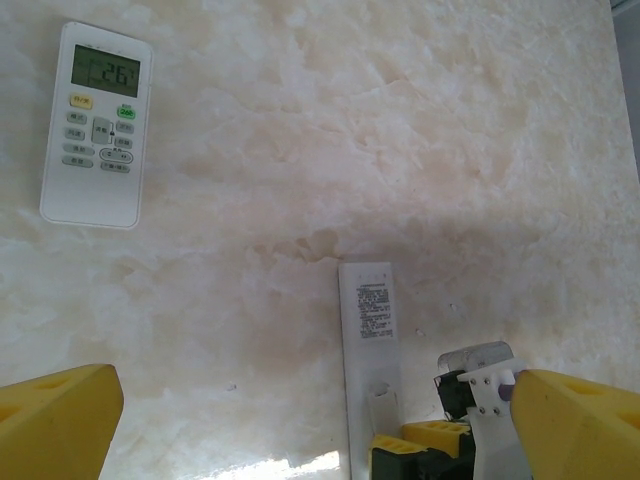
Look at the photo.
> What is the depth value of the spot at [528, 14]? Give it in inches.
20.9 inches
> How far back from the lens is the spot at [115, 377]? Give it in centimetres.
9.1 centimetres
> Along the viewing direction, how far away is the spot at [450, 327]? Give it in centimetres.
38.3 centimetres
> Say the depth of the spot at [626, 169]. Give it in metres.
0.601 metres
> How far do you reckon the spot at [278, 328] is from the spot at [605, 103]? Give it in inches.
24.7 inches
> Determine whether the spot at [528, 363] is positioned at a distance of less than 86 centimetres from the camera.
yes
